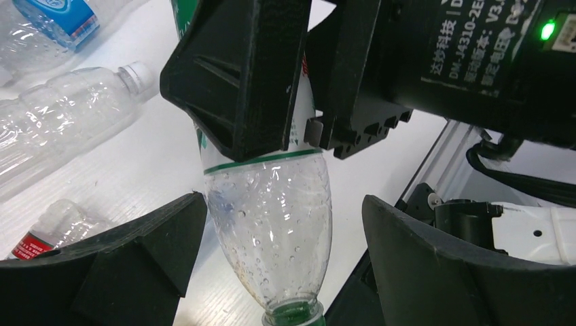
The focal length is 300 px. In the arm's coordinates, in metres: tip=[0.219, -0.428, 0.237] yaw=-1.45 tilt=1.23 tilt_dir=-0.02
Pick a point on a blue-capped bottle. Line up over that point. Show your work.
Blue-capped bottle: at (47, 26)
Spot straight below the gripper: (282, 198)
Gap right in the image ≈ -0.194 m
Gap up in the image ≈ 0.192 m
Image right, in the arm's axes = (cos(yaw), sin(yaw)) = (cos(-1.45), sin(-1.45)) = (0.121, -0.993)
Image up, in the arm's axes = (-sin(yaw), cos(yaw)) = (0.993, 0.121)
Move = gap right · image right + gap up · image up = -0.194 · (0.121, -0.993) + 0.192 · (0.993, 0.121) = (0.167, 0.216) m
New position = tip + move = (0.219, -0.428) + (0.167, 0.216) = (0.386, -0.212) m
Distance to move = √(0.167² + 0.216²) = 0.273 m
Already lined up (within 0.02 m)? 0.273 ≥ 0.02, so no
